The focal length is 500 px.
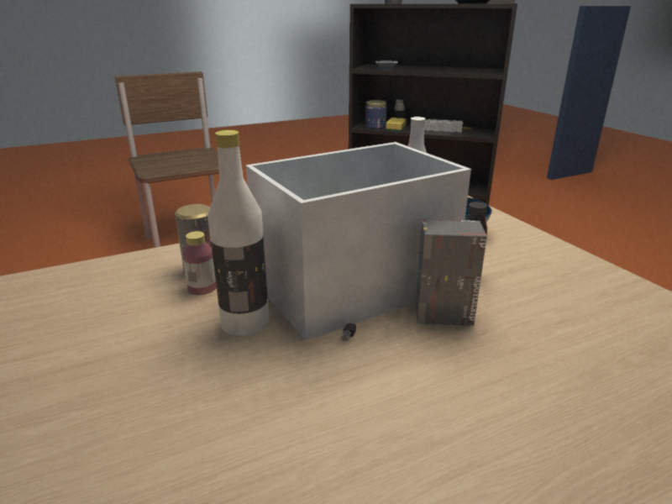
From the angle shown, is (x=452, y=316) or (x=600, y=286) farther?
(x=600, y=286)

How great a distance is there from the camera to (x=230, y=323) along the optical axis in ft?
2.490

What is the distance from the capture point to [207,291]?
0.875 m

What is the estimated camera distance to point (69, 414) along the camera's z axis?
0.619m

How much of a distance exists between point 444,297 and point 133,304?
1.691ft

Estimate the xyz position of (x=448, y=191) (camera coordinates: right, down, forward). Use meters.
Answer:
(0.178, -0.096, 0.788)

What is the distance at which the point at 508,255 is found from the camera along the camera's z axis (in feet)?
3.311

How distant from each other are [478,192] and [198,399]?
1639 mm

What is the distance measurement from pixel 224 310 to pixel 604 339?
574 mm

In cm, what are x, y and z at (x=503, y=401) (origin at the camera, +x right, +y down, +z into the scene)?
(21.4, 19.0, 63.9)

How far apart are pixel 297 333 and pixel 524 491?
14.92 inches

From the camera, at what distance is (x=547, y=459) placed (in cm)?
55.6

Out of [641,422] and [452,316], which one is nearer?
[641,422]

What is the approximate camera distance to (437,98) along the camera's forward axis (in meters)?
2.109

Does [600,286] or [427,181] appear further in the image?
[600,286]

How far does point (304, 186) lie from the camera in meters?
0.876

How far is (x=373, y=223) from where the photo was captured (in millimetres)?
735
